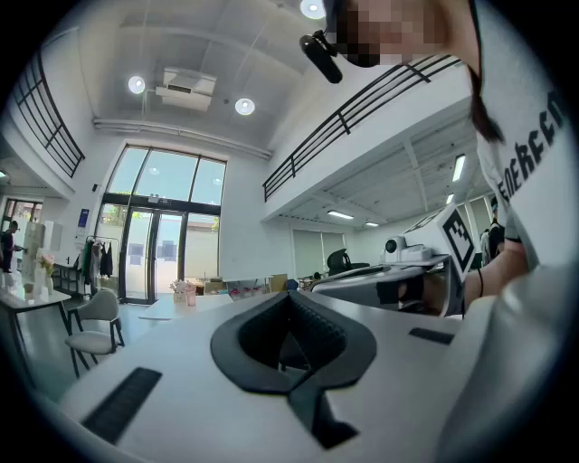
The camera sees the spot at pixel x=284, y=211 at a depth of 3.55 m.
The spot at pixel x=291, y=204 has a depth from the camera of 3.17 m.
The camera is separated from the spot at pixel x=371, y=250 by 5.53 m.
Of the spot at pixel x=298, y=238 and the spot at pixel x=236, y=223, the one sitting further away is the spot at pixel x=298, y=238.
